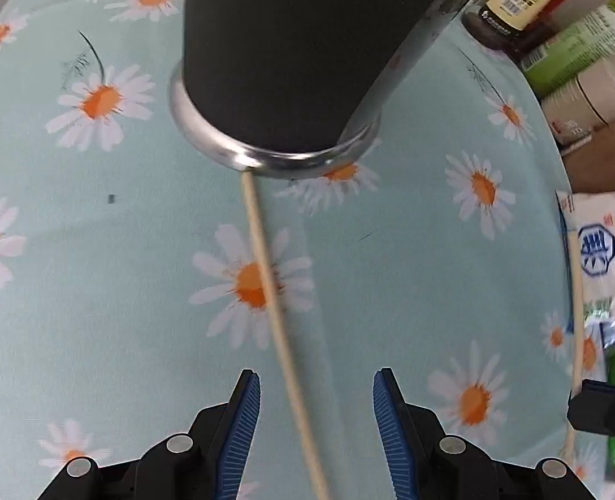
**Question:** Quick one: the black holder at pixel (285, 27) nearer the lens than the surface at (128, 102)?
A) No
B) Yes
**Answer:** B)

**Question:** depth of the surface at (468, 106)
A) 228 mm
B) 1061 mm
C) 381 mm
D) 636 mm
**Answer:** A)

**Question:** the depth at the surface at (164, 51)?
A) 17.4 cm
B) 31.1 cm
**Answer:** A)

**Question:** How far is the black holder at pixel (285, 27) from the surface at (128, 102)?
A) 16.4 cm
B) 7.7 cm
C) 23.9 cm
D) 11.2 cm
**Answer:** D)

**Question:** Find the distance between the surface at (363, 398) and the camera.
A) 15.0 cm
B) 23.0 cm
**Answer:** A)

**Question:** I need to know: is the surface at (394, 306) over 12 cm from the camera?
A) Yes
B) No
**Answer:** A)

